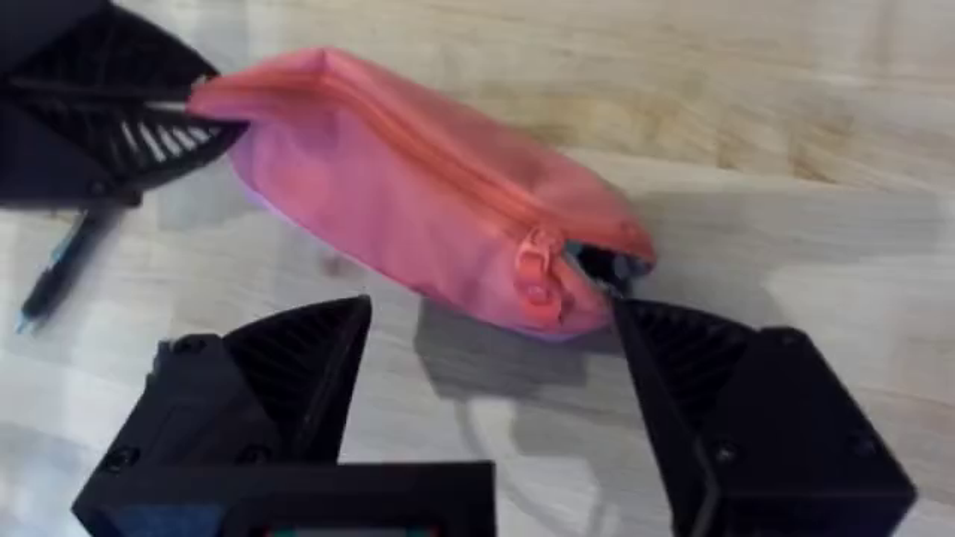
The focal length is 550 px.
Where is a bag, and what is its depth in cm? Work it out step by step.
Pixel: (429, 191)
Opposite edges: (207, 82), (578, 267)
Apparent size = sqrt((578 - 207)^2 + (267 - 82)^2) = 415 px
Real size: about 17.0 cm
Distance = focal length * real size / apparent size = 550 * 17.0 / 415 = 22.5 cm
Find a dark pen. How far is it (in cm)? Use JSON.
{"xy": [67, 258], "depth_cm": 34.5}
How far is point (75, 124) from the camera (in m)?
0.21
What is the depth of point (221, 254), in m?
0.33
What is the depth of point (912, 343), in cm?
25.2
